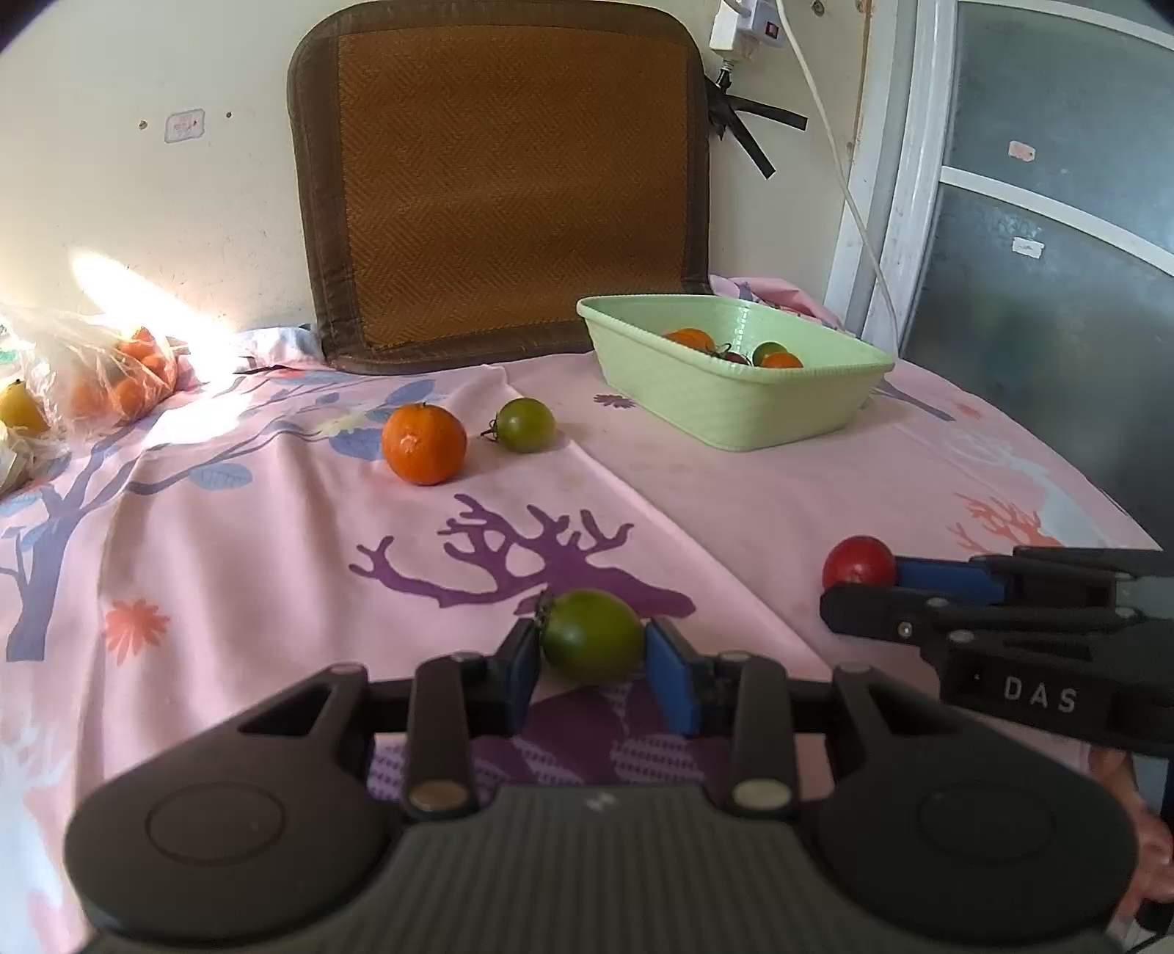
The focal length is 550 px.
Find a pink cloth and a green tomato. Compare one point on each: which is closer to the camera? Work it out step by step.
Pink cloth: at (234, 544), depth ≈ 18.6 cm
Green tomato: at (593, 637), depth ≈ 14.4 cm
Depths: 14.4 < 18.6
Closer to the camera: green tomato
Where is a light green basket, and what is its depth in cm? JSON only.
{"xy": [731, 405], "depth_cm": 27.1}
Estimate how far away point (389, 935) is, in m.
0.035
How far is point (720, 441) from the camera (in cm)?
29.3
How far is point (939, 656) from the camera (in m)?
0.131
